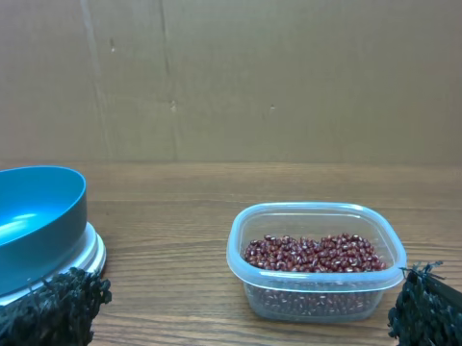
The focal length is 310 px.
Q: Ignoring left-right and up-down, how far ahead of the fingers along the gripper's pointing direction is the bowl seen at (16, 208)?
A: Estimated 246 mm.
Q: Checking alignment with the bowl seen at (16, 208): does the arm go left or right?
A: Should be left.
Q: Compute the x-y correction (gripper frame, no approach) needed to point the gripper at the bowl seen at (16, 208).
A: It's 284 mm to the left and 123 mm down in the gripper's frame.
